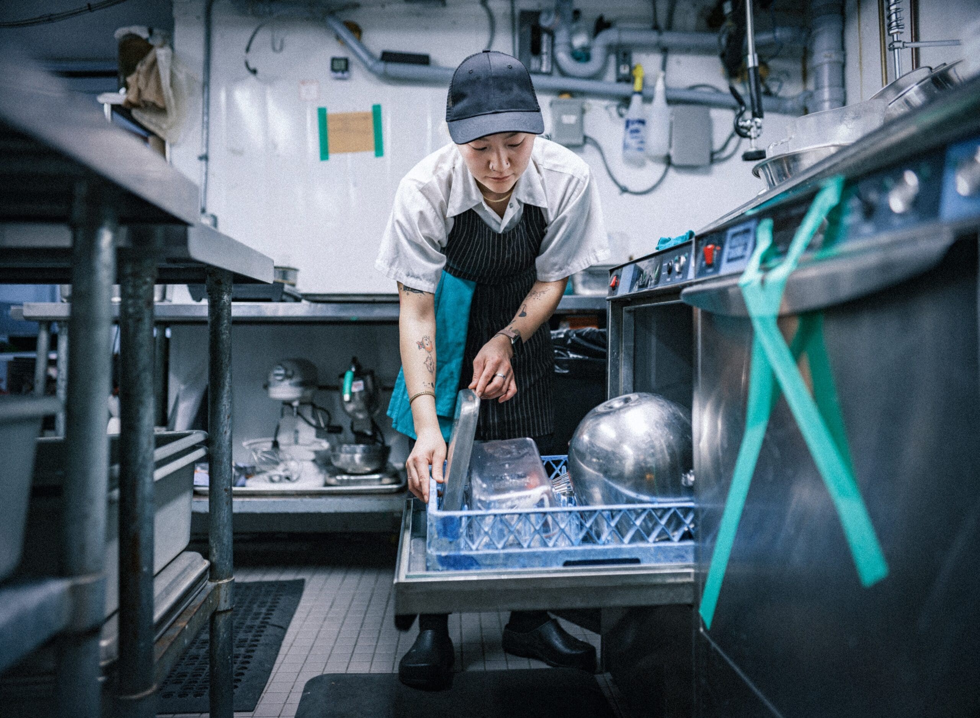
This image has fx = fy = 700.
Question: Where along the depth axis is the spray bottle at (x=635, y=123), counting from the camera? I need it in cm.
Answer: about 238.4 cm

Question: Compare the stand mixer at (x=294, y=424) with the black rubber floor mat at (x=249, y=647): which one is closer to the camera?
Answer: the black rubber floor mat

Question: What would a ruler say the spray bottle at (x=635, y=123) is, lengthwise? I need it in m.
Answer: about 0.347 m

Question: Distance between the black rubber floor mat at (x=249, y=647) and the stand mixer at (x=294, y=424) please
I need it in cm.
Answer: about 83.1 cm

